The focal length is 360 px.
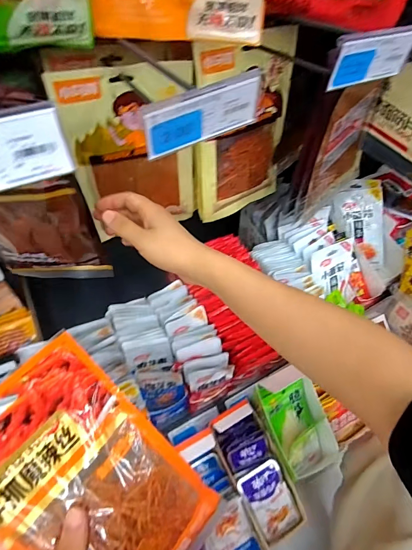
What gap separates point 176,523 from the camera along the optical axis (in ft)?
1.067

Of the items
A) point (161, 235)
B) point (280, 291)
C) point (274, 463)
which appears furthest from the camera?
point (274, 463)

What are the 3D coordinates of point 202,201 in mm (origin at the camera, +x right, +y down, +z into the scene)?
(-6, -116, 561)

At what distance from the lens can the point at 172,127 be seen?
26.4 centimetres

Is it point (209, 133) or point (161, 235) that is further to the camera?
point (161, 235)

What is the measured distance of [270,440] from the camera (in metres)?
0.561

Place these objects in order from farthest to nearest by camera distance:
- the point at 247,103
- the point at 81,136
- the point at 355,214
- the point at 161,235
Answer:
the point at 355,214 > the point at 81,136 > the point at 161,235 > the point at 247,103

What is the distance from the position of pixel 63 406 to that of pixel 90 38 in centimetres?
34.1

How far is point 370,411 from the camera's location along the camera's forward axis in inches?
11.14

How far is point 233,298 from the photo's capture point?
0.352 metres

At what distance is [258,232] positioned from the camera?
73.4 centimetres

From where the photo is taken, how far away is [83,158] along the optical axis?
1.522 ft

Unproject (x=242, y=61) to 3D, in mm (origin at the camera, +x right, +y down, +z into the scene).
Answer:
(48, -277, 461)

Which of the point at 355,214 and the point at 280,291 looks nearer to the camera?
the point at 280,291

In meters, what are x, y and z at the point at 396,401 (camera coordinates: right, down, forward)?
(0.144, 0.096, 0.270)

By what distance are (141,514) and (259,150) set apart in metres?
0.489

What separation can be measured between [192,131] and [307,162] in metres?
0.303

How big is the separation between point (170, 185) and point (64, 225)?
0.186m

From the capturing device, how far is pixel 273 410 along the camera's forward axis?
22.10 inches

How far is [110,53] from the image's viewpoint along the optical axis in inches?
17.06

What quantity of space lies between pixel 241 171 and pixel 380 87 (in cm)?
25.4

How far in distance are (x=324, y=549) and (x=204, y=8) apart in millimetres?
838

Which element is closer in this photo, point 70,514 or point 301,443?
point 70,514
